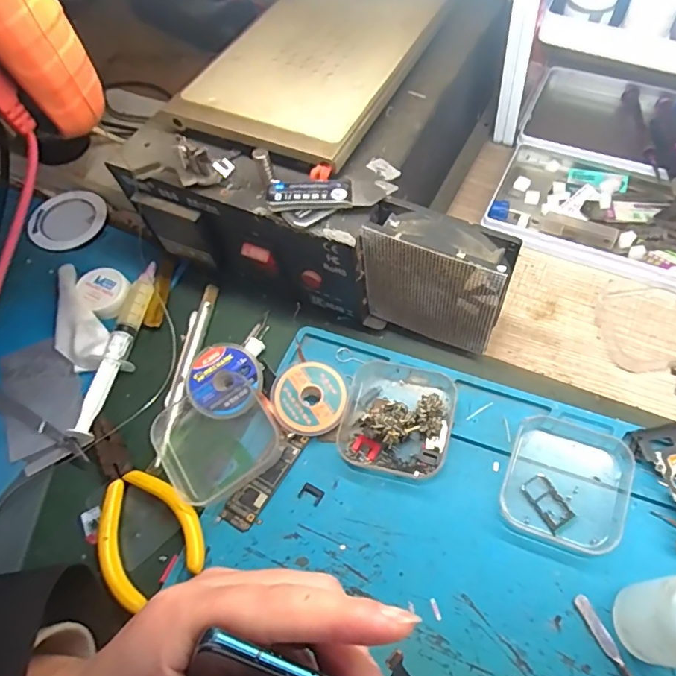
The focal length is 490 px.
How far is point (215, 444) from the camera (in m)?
0.28
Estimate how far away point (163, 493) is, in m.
0.27
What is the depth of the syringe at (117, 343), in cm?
31.6
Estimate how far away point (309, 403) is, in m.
0.28
